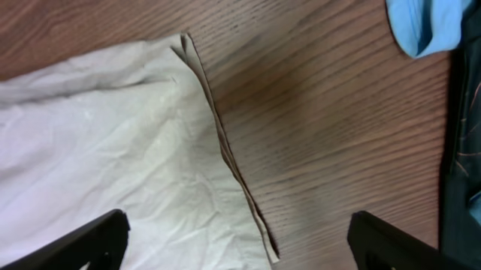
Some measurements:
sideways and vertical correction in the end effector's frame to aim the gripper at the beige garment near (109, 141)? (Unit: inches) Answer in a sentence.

The gripper should go 4.9 inches to the left and 1.3 inches down.

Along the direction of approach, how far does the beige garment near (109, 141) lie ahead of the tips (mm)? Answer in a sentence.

The approach depth from the fingertips to the beige garment near (109, 141) is about 137 millimeters.

